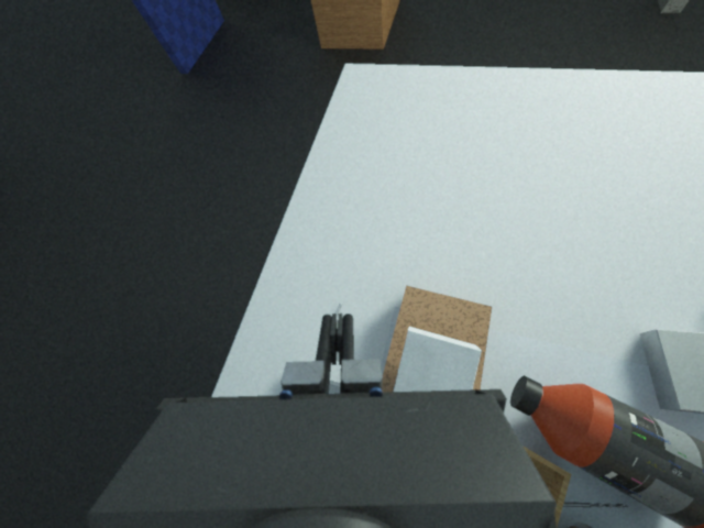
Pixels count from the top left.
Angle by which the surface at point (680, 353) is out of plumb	90 degrees
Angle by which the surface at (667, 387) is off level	89 degrees
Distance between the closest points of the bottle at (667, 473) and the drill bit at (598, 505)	15 millimetres
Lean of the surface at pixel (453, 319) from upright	90 degrees
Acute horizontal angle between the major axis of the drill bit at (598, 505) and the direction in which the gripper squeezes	1 degree
